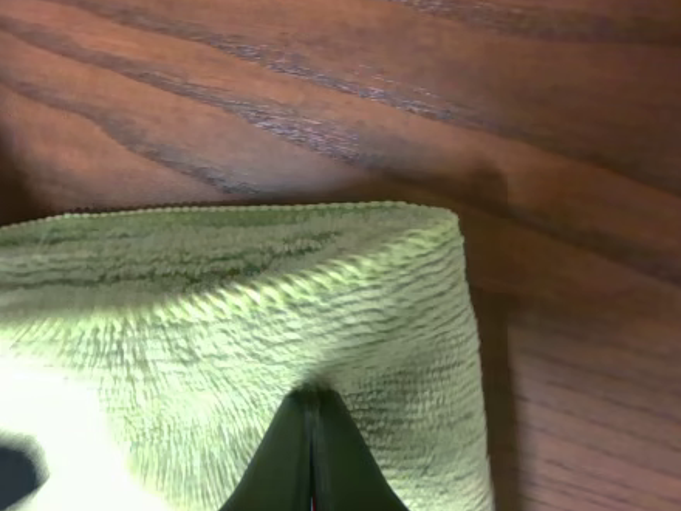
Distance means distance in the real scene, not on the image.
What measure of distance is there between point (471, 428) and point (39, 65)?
5.36 inches

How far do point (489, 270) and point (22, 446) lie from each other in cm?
13.6

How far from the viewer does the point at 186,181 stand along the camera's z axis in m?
0.119

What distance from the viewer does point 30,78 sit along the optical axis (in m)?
0.124

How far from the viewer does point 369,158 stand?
10.6 centimetres

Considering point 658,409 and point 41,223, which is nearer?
point 658,409

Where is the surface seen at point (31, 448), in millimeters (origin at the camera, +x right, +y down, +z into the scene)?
(-89, 56, 139)

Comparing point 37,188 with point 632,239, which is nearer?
point 632,239

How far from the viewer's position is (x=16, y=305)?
12.2cm

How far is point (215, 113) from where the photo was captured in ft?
0.369

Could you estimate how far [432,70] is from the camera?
98 millimetres

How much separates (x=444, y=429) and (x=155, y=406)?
6.9 centimetres

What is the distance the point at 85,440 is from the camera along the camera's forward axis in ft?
0.442

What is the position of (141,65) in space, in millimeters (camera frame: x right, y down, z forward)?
(-47, -45, 114)

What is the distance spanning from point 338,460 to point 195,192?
7.5cm

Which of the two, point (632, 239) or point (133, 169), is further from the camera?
point (133, 169)

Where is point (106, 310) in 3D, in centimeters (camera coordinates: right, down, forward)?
(-5.4, 1.3, 11.3)

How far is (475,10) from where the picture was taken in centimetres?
9.3

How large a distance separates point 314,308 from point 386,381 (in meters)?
0.022

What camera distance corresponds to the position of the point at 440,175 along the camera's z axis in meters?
0.103

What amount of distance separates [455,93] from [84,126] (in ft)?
0.300
